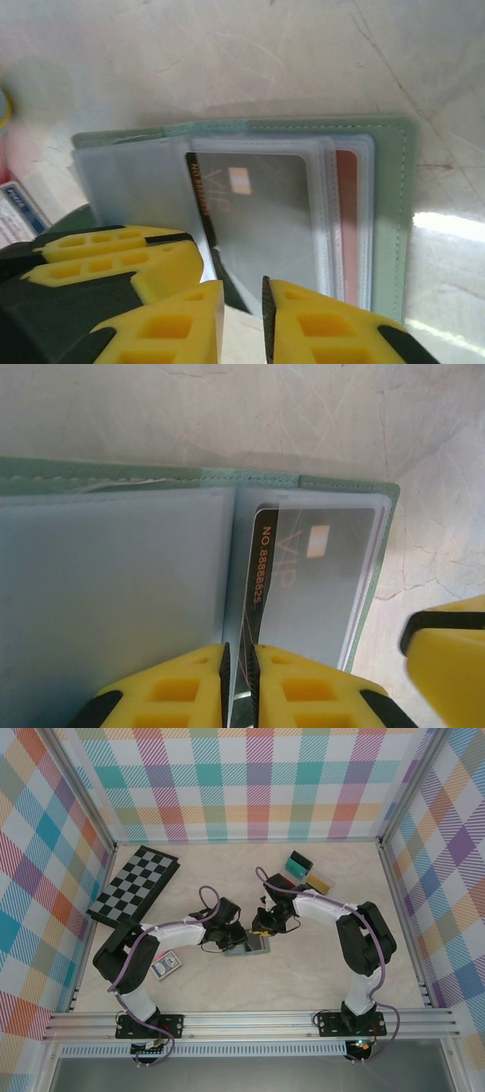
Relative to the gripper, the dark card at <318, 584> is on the right.
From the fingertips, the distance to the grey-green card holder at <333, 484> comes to 75 mm.
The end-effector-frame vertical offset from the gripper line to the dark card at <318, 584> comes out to 14 mm up.
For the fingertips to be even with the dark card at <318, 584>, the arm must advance 21 mm.
